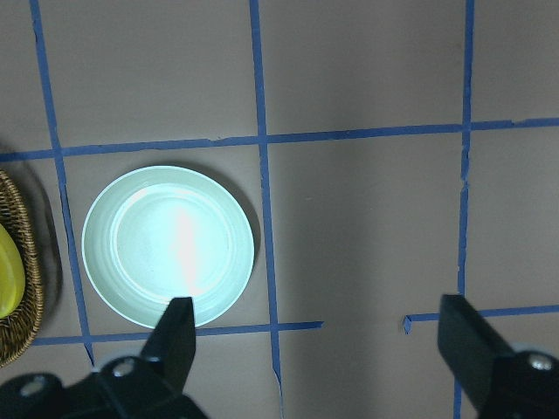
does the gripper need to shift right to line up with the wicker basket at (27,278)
Nope.
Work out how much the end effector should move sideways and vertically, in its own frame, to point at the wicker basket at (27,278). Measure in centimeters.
Left 32.1 centimeters, down 10.9 centimeters.
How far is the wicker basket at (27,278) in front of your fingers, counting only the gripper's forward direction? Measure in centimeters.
Around 29.5 centimeters.
